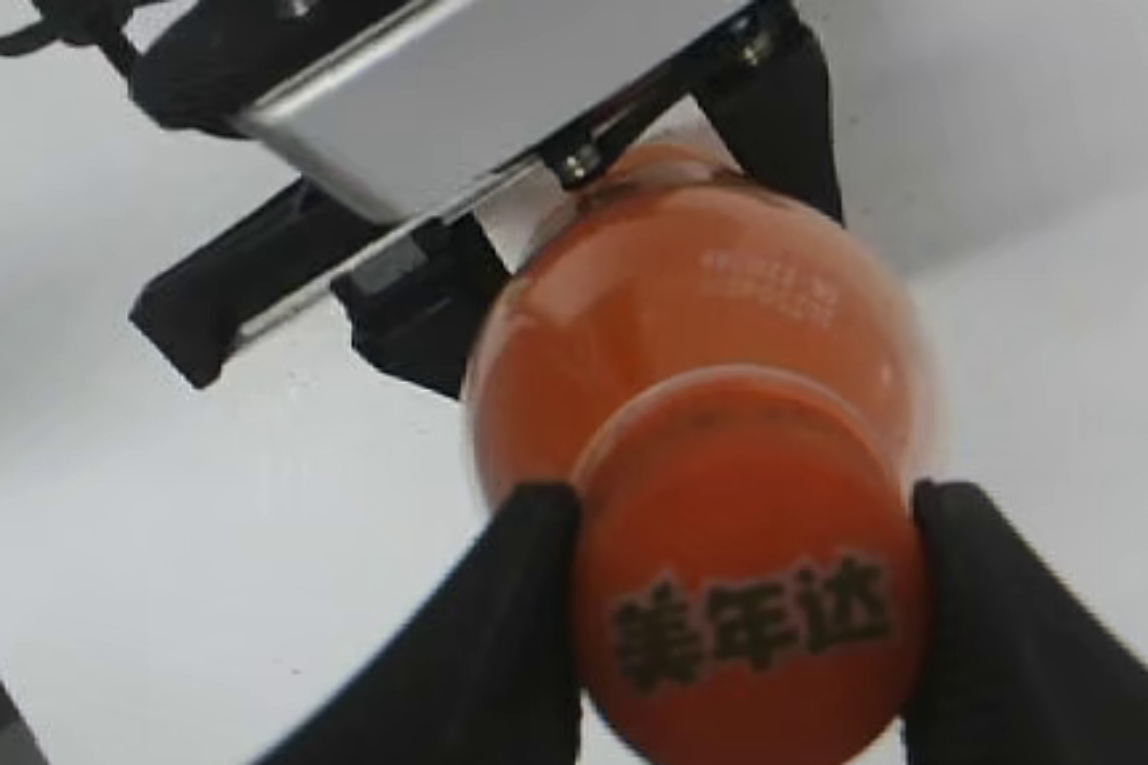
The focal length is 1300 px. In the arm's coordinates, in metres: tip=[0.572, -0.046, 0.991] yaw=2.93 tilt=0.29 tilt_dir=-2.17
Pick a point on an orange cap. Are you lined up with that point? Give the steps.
Orange cap: at (749, 638)
Going straight down, the gripper lands at: (750, 581)
Error right in the picture ≈ -0.003 m
Error up in the picture ≈ 0.003 m
Picture right, in the arm's axes = (cos(yaw), sin(yaw)) = (cos(2.93), sin(2.93)) = (-0.978, 0.210)
Picture up, in the arm's axes = (-sin(yaw), cos(yaw)) = (-0.210, -0.978)
Move = error right * picture right + error up * picture up = -0.003 * (-0.978, 0.210) + 0.003 * (-0.210, -0.978) = (0.002, -0.004) m
Goal = tip + move = (0.572, -0.046) + (0.002, -0.004) = (0.574, -0.050) m
Length of the move = sqrt(0.002^2 + (-0.004)^2) = 0.004 m
Lined up (within 0.02 m)? 0.004 < 0.02, so yes
